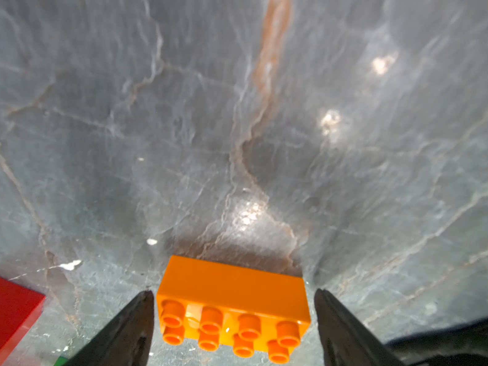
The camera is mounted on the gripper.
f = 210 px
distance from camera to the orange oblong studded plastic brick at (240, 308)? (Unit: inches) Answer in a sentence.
Measured from the camera, the orange oblong studded plastic brick at (240, 308) is 3.3in away.
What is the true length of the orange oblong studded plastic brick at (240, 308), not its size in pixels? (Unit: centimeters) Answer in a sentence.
The span of the orange oblong studded plastic brick at (240, 308) along its longest direction is 6.2cm.
